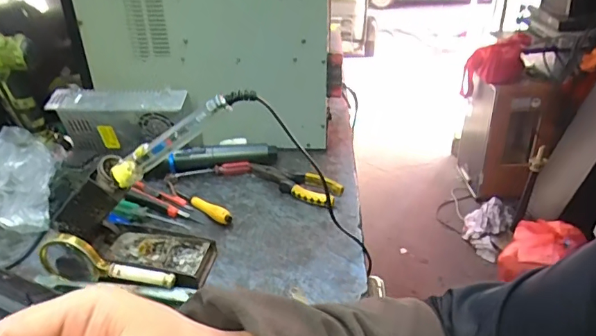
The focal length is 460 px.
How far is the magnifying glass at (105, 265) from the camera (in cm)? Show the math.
Opposite edges: (45, 242), (172, 287)
Real size parallel to the image plane: about 14.5 cm
Apparent size = sqrt((172 - 45)^2 + (287 - 242)^2) = 135 px
Distance from the camera = focal length * real size / apparent size = 460 * 14.5 / 135 = 49.4 cm
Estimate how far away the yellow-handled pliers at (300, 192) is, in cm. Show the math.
Opposite edges: (250, 164), (341, 195)
Real size parallel to the image plane: about 14.3 cm
Apparent size = sqrt((341 - 250)^2 + (195 - 164)^2) = 96 px
Distance from the camera = focal length * real size / apparent size = 460 * 14.3 / 96 = 68.5 cm
